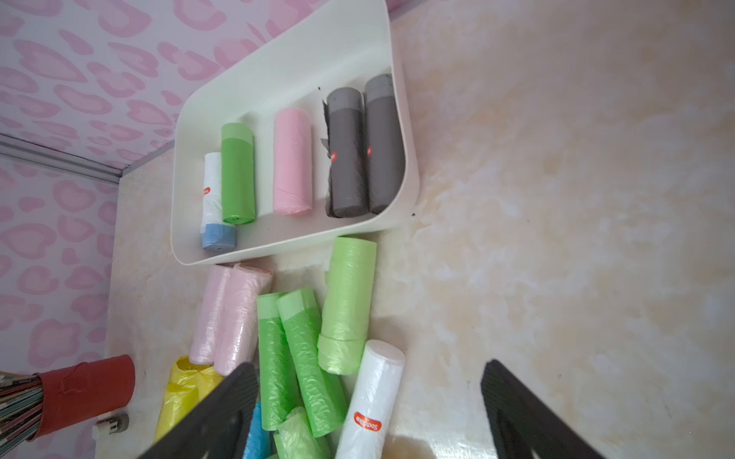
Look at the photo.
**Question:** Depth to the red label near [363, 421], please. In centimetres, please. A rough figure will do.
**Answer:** 25 centimetres

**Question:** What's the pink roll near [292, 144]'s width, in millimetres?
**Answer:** 48 millimetres

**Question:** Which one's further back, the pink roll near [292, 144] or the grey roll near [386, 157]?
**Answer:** the pink roll

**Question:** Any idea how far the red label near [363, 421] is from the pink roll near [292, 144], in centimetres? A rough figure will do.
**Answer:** 31 centimetres

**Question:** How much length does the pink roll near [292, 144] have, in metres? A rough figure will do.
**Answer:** 0.13 metres

